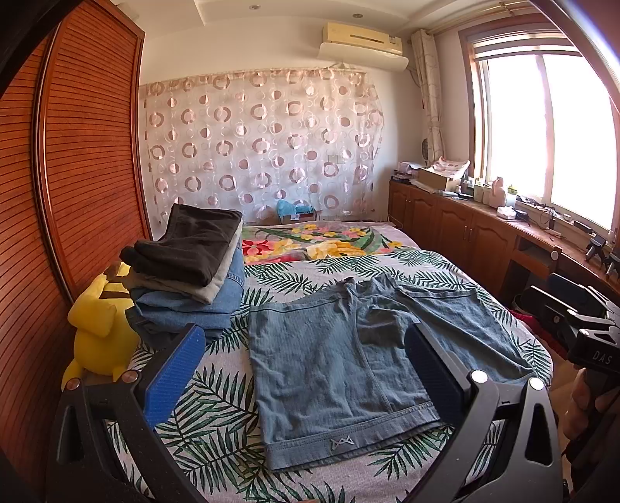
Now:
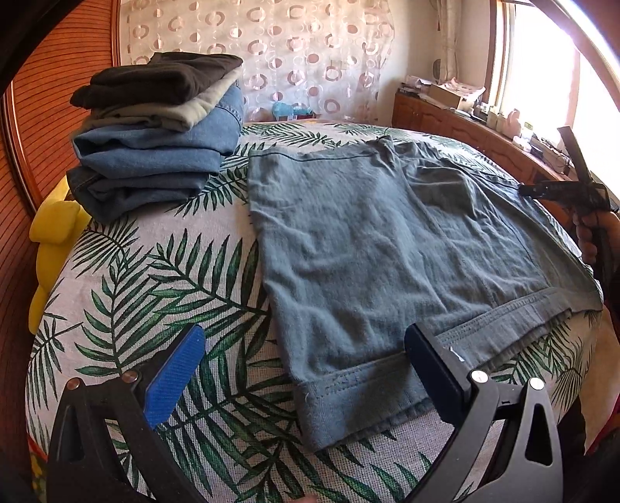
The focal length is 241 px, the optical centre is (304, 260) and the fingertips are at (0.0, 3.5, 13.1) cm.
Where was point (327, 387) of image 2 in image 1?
[277, 446]
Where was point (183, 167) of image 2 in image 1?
[208, 326]
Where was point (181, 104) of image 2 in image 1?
[203, 287]
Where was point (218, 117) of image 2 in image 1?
[227, 288]
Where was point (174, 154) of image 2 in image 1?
[202, 317]
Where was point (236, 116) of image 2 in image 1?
[238, 281]
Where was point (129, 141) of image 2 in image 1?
[173, 308]
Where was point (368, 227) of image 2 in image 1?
[315, 368]
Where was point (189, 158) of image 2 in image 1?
[211, 320]
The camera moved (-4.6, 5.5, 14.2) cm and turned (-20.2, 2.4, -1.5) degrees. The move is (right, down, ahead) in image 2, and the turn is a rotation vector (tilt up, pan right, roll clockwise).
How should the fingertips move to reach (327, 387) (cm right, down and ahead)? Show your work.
Match in image 1: (277, 446)
Lens distortion: too large to triangulate
Estimated depth ≈ 9.0 cm
Right of the camera ≈ 1.0 cm
Down from the camera ≈ 5.3 cm
Offset = (right, down, depth) - fingertips = (1.0, 5.3, 9.0) - (0.0, 3.5, 13.1) = (1.0, 1.8, -4.1) cm
If I closed now, would that point be between the fingertips? maybe
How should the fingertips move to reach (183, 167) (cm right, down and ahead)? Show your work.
Match in image 1: (208, 326)
Lens distortion: too large to triangulate
Estimated depth ≈ 17.0 cm
Right of the camera ≈ -9.9 cm
Down from the camera ≈ -7.7 cm
Offset = (right, down, depth) - fingertips = (-9.9, -7.7, 17.0) - (0.0, 3.5, 13.1) = (-9.9, -11.2, 3.9) cm
If I closed now, would that point be between the fingertips? no
